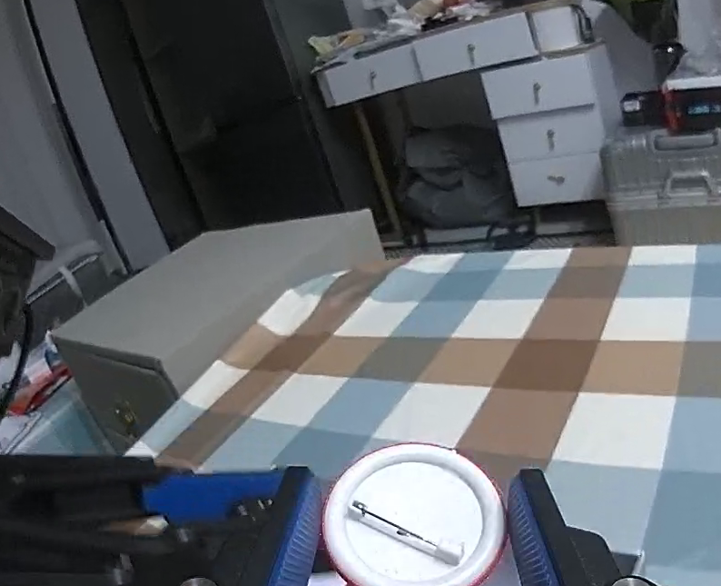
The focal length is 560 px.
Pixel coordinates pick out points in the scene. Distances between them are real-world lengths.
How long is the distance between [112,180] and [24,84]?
904 millimetres

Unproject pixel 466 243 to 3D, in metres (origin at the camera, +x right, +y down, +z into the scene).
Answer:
(0.359, -0.170, 1.891)

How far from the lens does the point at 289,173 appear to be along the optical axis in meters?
2.196

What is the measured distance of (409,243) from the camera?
7.007ft

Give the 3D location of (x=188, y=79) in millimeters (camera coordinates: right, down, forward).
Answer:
(-766, -939, 2259)

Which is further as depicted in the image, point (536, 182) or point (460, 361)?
point (536, 182)

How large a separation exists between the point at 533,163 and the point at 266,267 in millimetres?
1258

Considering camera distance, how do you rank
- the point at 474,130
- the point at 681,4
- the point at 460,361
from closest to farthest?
the point at 460,361 < the point at 681,4 < the point at 474,130

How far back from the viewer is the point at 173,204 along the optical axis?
2795mm

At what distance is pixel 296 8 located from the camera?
6.422ft

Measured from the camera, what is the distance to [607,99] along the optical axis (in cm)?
157.1

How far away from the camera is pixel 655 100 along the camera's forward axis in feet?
4.223

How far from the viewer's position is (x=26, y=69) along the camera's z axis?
108.34 inches

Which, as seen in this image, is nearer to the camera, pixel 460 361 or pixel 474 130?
pixel 460 361

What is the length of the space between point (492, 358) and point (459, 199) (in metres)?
1.612

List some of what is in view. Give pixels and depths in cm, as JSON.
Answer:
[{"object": "round pin badge", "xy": [416, 539], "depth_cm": 11.3}]

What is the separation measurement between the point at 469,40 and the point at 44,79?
254.3 cm

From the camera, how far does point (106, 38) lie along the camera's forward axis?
245.3 cm
